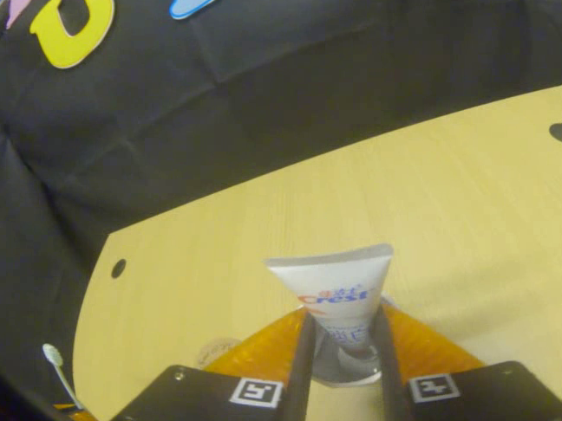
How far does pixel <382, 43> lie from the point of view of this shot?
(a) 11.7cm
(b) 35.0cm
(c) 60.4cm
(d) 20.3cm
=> b
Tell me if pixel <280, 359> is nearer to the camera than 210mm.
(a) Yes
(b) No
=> a
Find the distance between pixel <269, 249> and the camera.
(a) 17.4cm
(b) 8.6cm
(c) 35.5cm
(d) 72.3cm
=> c
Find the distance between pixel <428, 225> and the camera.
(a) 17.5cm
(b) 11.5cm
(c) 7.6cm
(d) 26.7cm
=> d
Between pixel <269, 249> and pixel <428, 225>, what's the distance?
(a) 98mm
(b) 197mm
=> b
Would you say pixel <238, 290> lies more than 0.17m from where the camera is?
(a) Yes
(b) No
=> a
